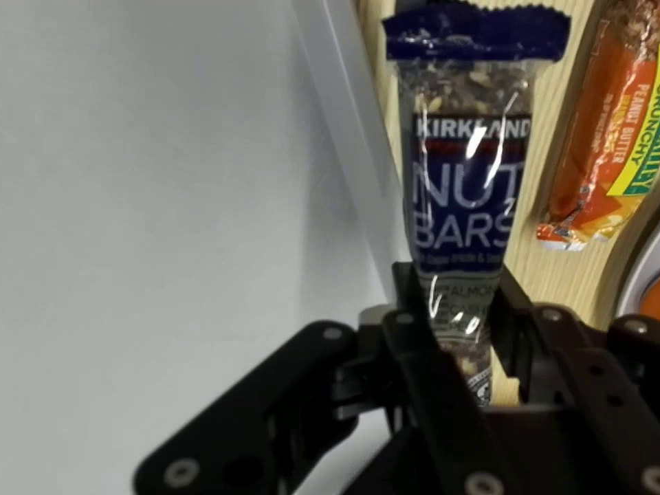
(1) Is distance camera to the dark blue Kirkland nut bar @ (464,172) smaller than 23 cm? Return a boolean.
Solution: True
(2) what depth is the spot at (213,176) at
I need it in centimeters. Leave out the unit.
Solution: 21.8
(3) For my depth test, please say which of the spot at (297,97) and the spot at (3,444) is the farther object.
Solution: spot at (3,444)
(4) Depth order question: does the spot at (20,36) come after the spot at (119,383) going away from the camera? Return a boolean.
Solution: False
